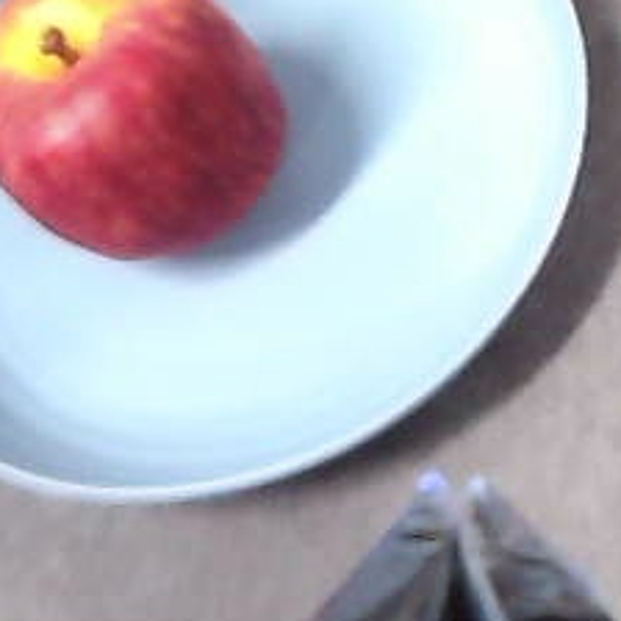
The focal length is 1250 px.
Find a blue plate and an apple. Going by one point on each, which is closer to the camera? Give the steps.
Blue plate: at (408, 9), depth: about 34.9 cm
Apple: at (117, 103), depth: about 27.7 cm
Comparison: 27.7 < 34.9
Closer to the camera: apple
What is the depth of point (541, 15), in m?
0.323
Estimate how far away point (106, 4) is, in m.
0.286
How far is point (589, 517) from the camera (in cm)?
28.3
